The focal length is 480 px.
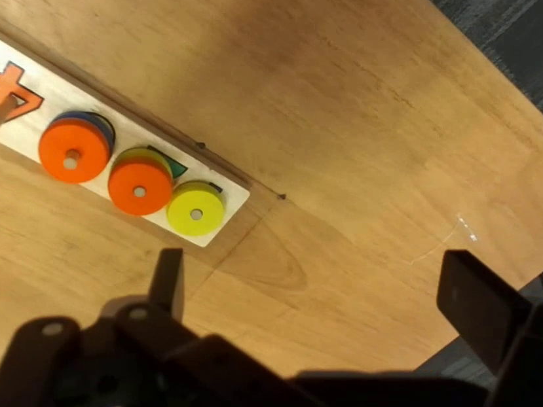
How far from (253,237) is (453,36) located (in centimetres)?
17.8

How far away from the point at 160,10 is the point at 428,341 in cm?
35.5

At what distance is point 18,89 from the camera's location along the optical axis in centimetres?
24.5

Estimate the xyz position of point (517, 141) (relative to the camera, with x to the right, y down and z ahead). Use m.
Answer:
(0.164, -0.042, 0.340)

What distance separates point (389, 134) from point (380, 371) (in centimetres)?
25.0

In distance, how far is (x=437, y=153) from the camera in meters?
0.334

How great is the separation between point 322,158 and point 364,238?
7.9 centimetres

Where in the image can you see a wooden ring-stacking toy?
(27, 134)

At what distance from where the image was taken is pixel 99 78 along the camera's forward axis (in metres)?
0.263

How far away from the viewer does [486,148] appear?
1.110 ft

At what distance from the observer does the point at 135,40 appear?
25.6 cm

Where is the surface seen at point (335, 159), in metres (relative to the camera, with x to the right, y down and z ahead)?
(0.041, -0.029, 0.321)

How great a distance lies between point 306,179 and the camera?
325 millimetres

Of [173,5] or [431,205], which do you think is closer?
[173,5]

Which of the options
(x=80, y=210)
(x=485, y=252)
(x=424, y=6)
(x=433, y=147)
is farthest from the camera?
(x=485, y=252)

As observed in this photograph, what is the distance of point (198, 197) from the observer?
0.953ft

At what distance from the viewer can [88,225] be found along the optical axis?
0.312 metres

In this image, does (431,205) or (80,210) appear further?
(431,205)
